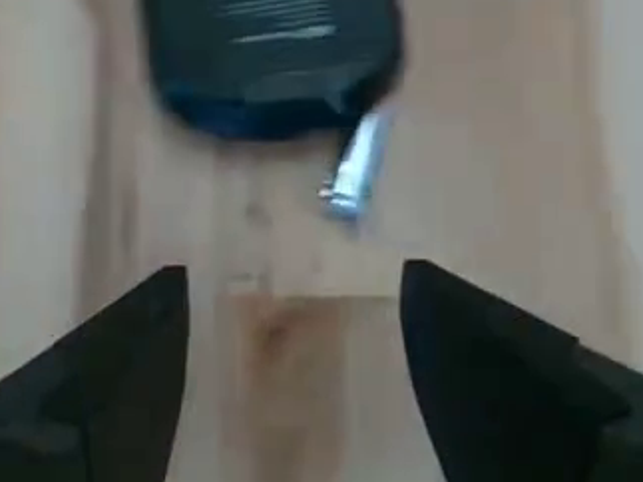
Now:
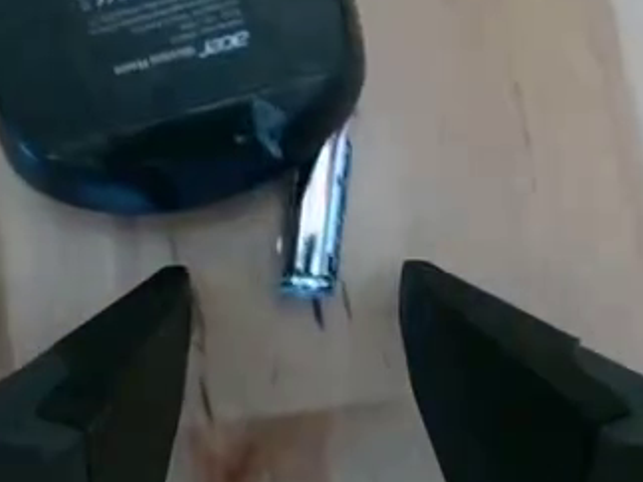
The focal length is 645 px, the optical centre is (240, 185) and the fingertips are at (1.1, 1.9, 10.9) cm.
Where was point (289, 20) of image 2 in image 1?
[359, 21]
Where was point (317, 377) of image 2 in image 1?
[346, 273]
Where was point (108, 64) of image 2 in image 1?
[232, 36]
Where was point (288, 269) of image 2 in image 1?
[334, 193]
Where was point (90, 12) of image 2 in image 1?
[223, 1]
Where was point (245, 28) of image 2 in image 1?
[329, 23]
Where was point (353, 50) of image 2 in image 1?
[401, 46]
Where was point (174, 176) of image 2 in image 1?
[264, 115]
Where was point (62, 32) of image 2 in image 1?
[204, 12]
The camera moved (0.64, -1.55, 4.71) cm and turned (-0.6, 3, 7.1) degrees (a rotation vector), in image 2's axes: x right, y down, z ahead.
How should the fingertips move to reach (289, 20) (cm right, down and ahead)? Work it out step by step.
Same point in image 1: (359, 21)
Lens distortion: small
With the camera's turn undone = (359, 21) rotated by (0.6, -3, -7.1) degrees = (303, 4)
Shift in y = 4 - 20 = -16 px
Pixels from centre = 4 - 185 = -181 px
Depth = (focal length * move down - pixels from centre * move ahead) / shift = (645 * (-1.55) - (-181) * 4.71) / (-16) = (-999.75 - (-852.51)) / (-16) = -147.24 / (-16) = 9.2 cm
Right of the camera = (x - centre x) * depth / focal length = (289 - 240) * 9.2 / 645 = 0.7 cm
Down from the camera = (y - centre y) * depth / focal length = (20 - 185) * 9.2 / 645 = -2.4 cm
From the fingertips = (right, down, depth) - fingertips = (0.7, -2.4, 9.2) - (1.1, 1.9, 10.9) = (-0.4, -4.3, -1.7) cm
Would closing now pinch that exact spot? no
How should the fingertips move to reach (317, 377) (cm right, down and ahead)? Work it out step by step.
Same point in image 1: (346, 273)
Lens distortion: small
With the camera's turn undone = (346, 273) rotated by (0.6, -3, -7.1) degrees = (321, 254)
Shift in y = 254 - 377 = -123 px
Pixels from centre = 254 - 185 = 69 px
Depth = (focal length * move down - pixels from centre * move ahead) / shift = (645 * (-1.55) - 69 * 4.71) / (-123) = (-999.75 - 324.99) / (-123) = -1324.74 / (-123) = 10.8 cm
Right of the camera = (x - centre x) * depth / focal length = (317 - 240) * 10.8 / 645 = 1.3 cm
Down from the camera = (y - centre y) * depth / focal length = (377 - 185) * 10.8 / 645 = 3.2 cm
From the fingertips = (right, down, depth) - fingertips = (1.3, 3.2, 10.8) - (1.1, 1.9, 10.9) = (0.2, 1.3, -0.1) cm
Would closing now pinch that exact spot? maybe
